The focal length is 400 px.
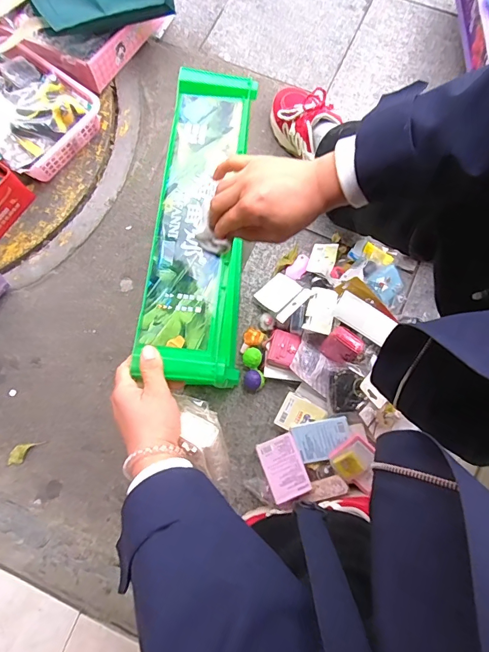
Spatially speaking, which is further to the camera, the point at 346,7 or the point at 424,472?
the point at 346,7

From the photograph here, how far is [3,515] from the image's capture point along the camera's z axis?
2.126 ft

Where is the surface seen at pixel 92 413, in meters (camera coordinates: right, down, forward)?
(-0.261, 0.148, 0.710)

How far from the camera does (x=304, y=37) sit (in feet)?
2.680

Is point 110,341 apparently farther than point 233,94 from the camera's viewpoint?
Yes

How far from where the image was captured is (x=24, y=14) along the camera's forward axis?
0.753 metres

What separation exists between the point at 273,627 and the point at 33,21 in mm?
1007

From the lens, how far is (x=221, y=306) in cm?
45.2

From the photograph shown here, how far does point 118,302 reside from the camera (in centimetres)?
74.5

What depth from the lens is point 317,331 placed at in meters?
0.665

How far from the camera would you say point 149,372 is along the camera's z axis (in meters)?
0.413

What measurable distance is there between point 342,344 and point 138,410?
1.196ft

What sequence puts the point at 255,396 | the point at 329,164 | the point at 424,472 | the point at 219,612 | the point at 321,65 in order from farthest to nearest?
the point at 321,65, the point at 255,396, the point at 329,164, the point at 219,612, the point at 424,472

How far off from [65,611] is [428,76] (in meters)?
1.080

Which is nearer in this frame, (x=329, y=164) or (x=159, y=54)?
(x=329, y=164)

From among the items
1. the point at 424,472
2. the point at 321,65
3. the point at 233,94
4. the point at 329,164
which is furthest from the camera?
the point at 321,65

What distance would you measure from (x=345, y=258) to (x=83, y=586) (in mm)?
640

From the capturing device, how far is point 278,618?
0.872ft

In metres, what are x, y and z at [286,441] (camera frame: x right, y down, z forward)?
(0.068, 0.180, 0.645)

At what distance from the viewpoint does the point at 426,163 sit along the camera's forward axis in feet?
0.997

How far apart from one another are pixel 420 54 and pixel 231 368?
0.745 m

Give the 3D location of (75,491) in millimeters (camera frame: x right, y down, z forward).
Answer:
(-277, 269, 686)

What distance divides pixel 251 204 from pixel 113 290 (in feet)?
1.452
